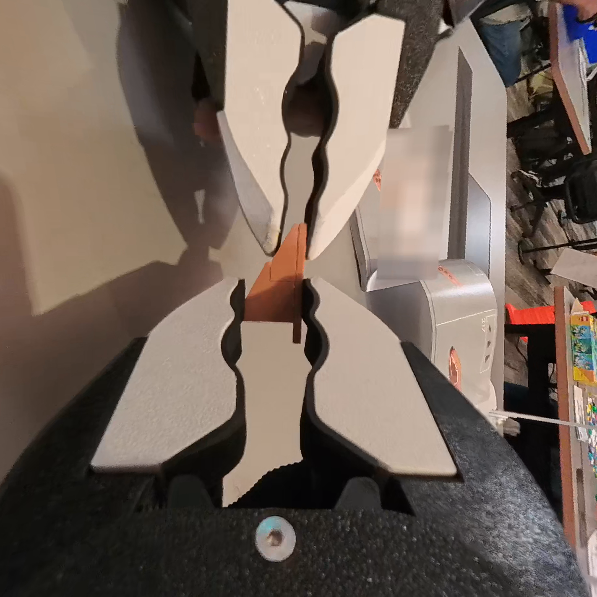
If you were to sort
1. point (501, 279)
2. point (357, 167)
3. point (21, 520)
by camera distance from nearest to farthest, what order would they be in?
1. point (21, 520)
2. point (357, 167)
3. point (501, 279)

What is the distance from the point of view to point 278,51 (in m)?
0.122

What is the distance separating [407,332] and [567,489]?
139.7 cm

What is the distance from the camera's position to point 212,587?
4.4cm

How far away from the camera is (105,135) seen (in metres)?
0.167

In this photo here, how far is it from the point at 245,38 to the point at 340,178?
0.192 feet

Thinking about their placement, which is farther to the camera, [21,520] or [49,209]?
[49,209]

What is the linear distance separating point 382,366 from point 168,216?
0.494 feet

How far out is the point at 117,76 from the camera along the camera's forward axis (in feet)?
0.572

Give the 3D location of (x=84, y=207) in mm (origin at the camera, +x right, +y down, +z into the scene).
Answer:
(-104, -44, 157)

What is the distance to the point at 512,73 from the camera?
2.048 m

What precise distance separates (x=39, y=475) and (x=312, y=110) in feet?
0.545

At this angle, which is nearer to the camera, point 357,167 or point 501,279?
point 357,167

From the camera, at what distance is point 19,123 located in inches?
5.61

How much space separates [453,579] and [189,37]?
0.272 metres

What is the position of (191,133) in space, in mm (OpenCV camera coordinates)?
(-66, -100, 202)

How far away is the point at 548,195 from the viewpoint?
3681 mm

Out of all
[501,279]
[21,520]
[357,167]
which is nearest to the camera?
[21,520]

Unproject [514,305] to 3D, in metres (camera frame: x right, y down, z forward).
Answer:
(1.976, 0.066, 3.272)

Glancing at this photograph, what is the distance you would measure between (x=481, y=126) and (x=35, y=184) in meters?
0.612

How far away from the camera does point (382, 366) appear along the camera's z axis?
88 millimetres

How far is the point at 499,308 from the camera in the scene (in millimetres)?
530

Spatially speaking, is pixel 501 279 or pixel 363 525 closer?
pixel 363 525
